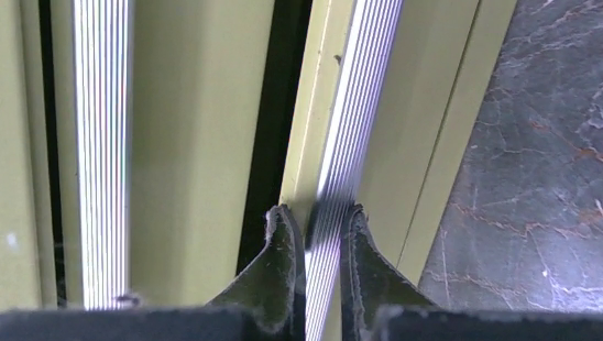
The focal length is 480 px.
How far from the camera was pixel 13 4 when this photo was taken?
103 millimetres

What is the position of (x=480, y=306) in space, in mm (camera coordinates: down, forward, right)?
(53, 182, 70)

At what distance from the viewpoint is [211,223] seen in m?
0.17

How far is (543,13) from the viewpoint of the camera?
0.15 meters

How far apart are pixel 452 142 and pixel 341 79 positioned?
0.08 metres

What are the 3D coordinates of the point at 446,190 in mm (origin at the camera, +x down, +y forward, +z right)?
(8, 190, 59)

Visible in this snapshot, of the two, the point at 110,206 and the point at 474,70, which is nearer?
the point at 110,206

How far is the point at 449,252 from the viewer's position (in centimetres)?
19.7

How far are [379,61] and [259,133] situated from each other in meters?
0.06

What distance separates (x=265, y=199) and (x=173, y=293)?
0.154 feet

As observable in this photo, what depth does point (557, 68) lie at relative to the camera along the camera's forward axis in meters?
0.15

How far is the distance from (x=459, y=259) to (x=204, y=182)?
4.21 inches

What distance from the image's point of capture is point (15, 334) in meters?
0.04

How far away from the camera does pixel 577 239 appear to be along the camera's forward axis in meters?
0.14

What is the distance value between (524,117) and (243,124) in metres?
0.10

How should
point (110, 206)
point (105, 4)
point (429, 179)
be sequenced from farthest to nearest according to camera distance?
point (429, 179)
point (110, 206)
point (105, 4)

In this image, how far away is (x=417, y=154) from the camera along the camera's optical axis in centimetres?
17.0

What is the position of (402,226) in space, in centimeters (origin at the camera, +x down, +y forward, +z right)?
(2.2, 18.6, 4.0)

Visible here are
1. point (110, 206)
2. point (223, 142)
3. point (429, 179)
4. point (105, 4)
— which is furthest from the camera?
point (429, 179)

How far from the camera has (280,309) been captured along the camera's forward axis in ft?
0.25

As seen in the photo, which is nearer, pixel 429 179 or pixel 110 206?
pixel 110 206

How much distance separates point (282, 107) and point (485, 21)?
0.245 feet

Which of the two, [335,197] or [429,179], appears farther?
[429,179]
